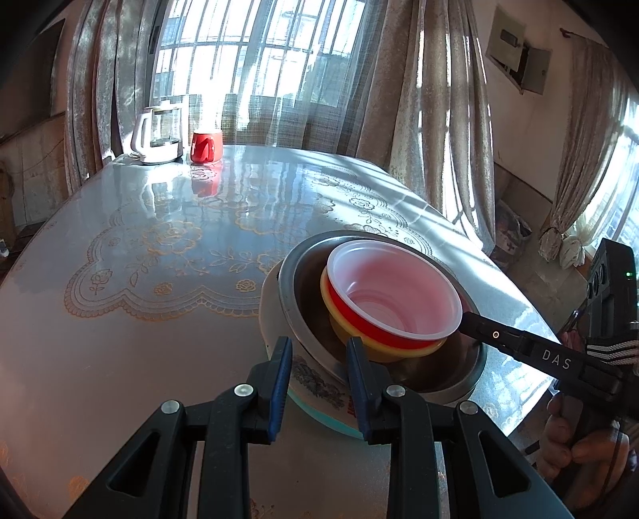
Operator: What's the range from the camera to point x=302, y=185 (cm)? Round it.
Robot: 53 cm
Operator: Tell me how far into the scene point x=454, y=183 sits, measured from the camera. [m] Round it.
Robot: 1.06 m
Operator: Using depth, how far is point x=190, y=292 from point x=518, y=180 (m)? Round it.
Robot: 2.53 m
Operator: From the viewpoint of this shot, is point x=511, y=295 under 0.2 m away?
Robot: no
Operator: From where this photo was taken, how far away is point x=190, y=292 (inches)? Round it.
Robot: 9 in
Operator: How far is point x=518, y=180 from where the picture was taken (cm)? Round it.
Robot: 154 cm
